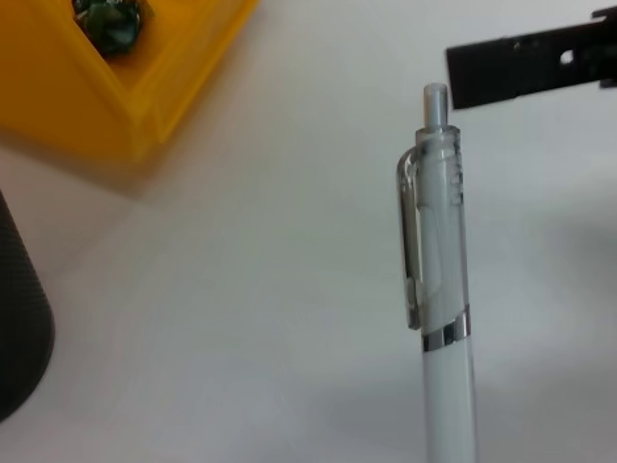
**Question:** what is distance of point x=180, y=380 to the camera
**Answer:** ~31 centimeters

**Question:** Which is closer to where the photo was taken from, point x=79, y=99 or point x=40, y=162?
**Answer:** point x=79, y=99

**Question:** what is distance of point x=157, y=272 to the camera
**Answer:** ~34 centimeters

